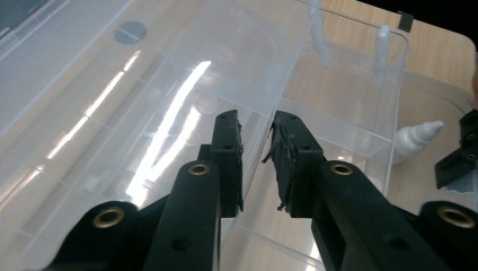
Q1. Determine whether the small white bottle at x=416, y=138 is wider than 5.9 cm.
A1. No.

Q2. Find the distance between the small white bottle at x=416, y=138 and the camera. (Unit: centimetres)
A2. 25 cm.

